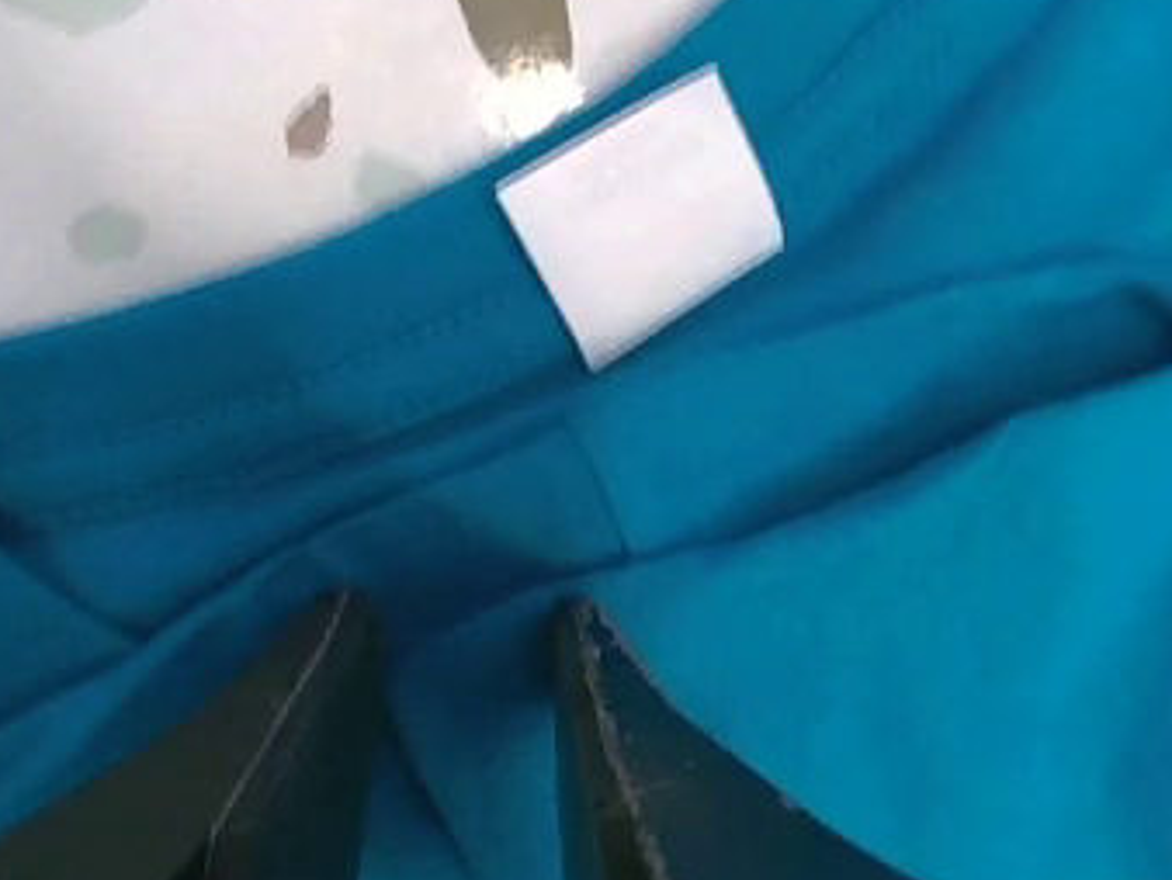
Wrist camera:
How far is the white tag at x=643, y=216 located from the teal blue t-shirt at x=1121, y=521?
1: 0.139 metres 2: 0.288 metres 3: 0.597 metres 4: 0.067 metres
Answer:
4
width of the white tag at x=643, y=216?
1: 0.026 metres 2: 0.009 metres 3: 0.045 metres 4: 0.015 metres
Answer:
1
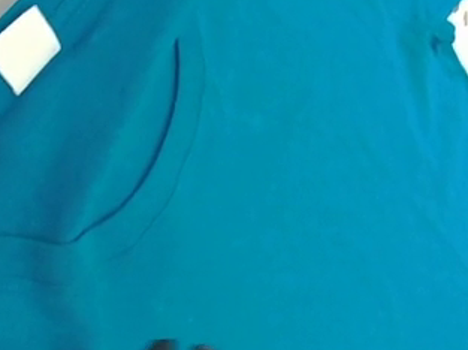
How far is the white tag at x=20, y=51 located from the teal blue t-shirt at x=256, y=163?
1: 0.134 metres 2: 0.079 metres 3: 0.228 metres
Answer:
1
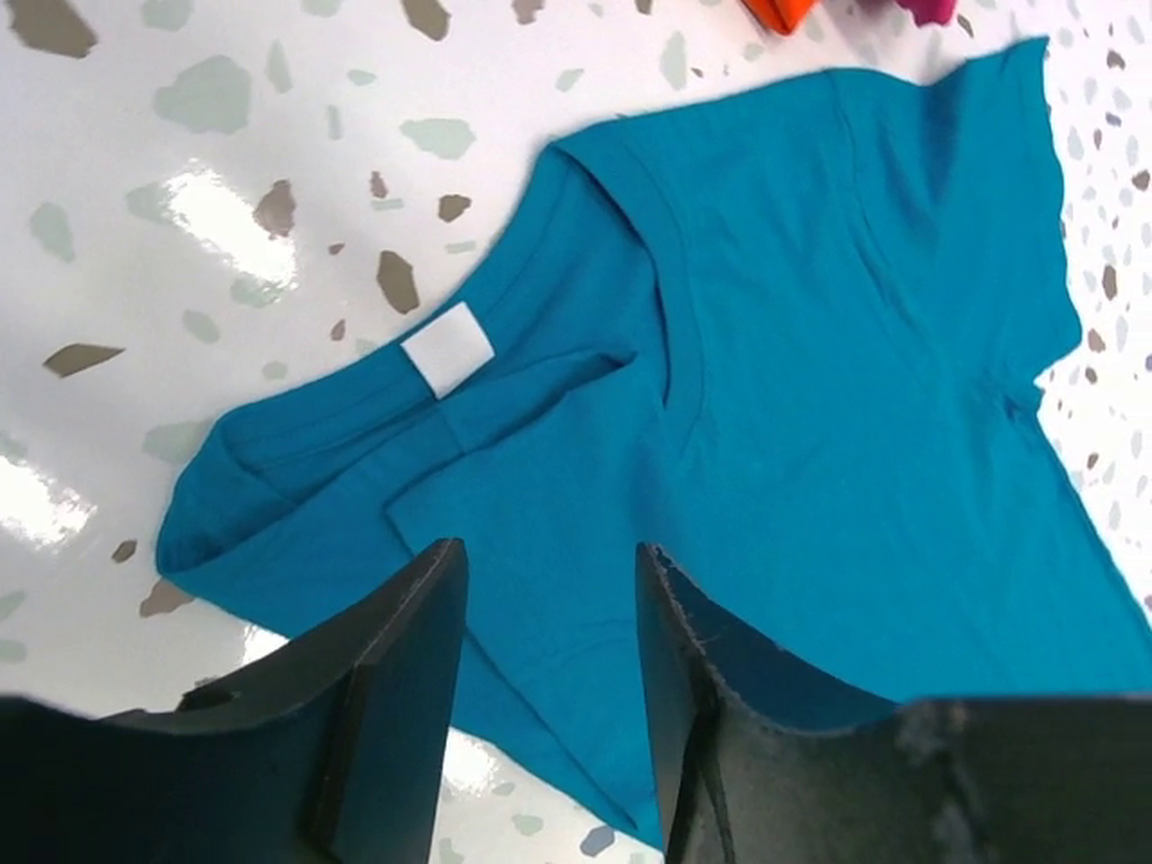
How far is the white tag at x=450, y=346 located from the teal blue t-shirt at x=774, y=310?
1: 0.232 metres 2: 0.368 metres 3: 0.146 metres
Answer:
3
